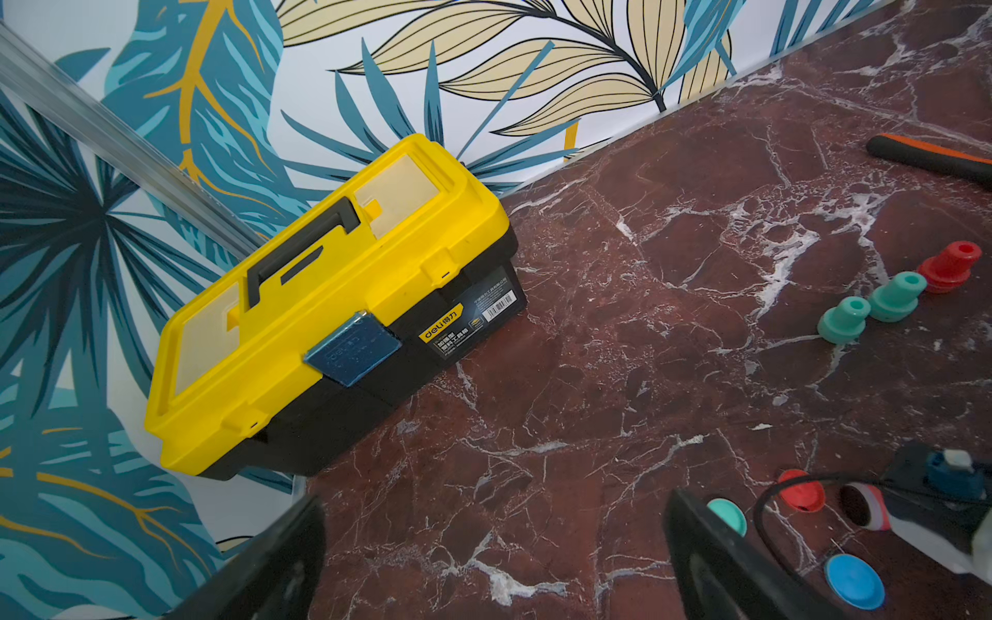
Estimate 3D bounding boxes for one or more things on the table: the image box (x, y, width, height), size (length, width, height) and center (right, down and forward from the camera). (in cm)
1. green plastic stopper: [817, 296, 53, 48], [2.6, 2.3, 3.8], [28.7, 1.0, 28.7] cm

